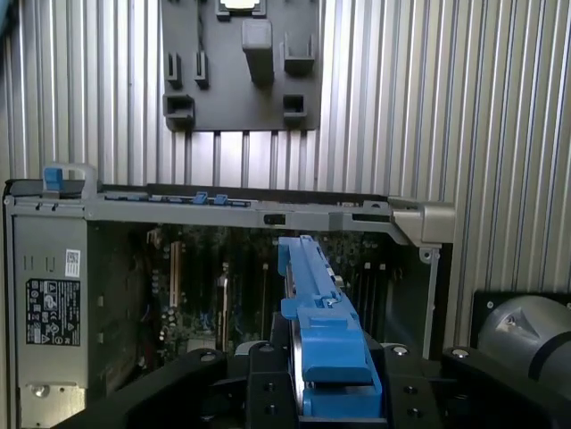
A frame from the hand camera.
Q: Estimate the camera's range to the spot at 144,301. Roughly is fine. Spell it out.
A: four hundred sixty-seven millimetres
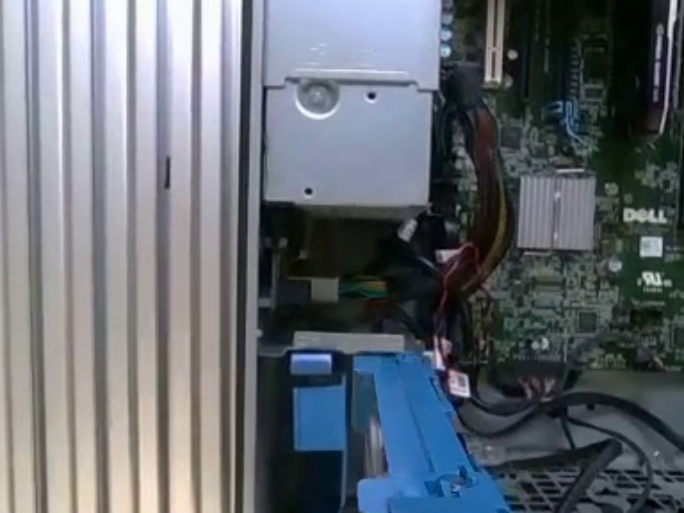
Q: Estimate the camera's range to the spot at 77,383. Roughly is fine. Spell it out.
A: four hundred fifty-two millimetres
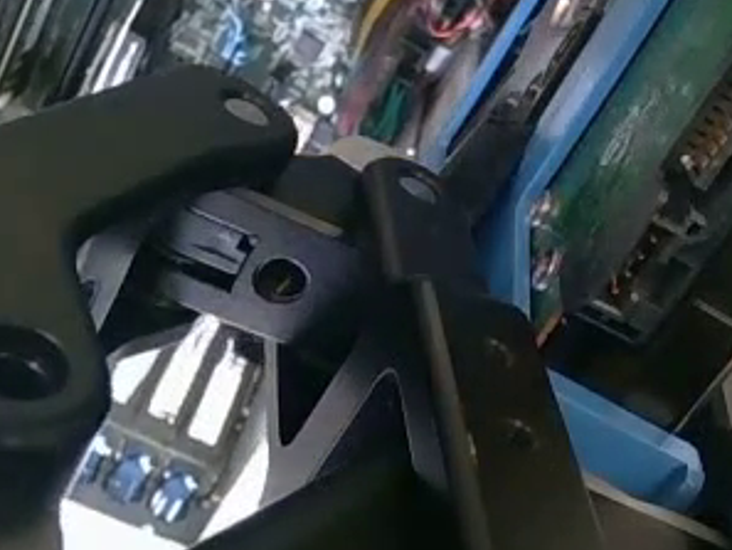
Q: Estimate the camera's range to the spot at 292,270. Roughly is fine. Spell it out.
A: one hundred twelve millimetres
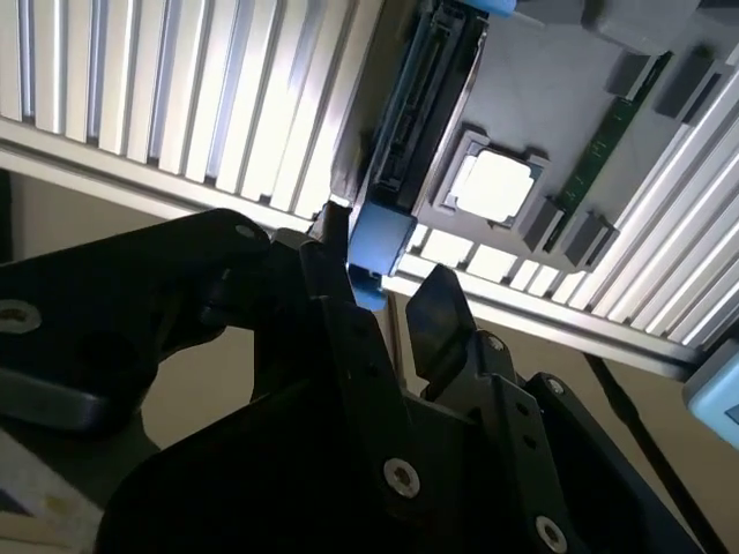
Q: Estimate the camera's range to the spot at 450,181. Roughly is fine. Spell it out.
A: three hundred six millimetres
